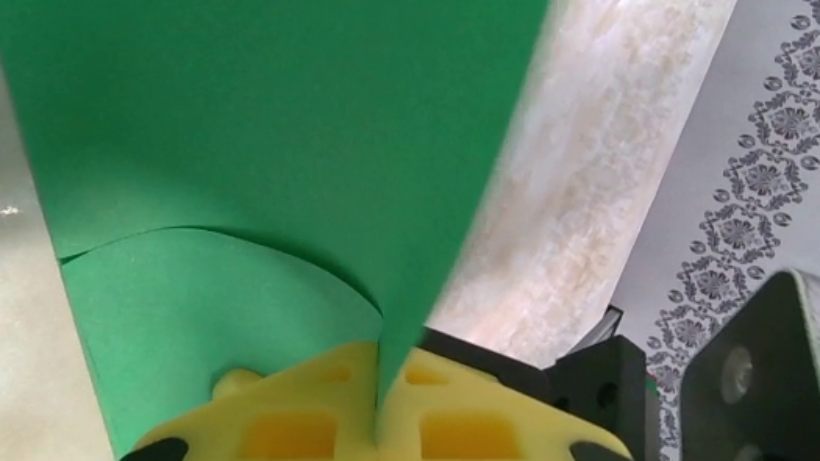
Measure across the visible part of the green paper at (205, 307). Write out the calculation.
True span ≈ 4.6 cm
Edges: (88, 361), (305, 262)
Span in the image = √((305 - 88)² + (361 - 262)²) = 239 px
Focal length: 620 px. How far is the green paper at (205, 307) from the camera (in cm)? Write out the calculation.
Distance from the camera = focal length · true span / span in the image = 620 · 4.6 / 239 = 11.9 cm
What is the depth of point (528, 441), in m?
0.065
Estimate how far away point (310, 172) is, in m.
0.127
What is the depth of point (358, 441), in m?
0.064
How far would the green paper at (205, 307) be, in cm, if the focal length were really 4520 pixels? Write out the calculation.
Distance from the camera = focal length · true span / span in the image = 4520 · 4.6 / 239 = 87.0 cm
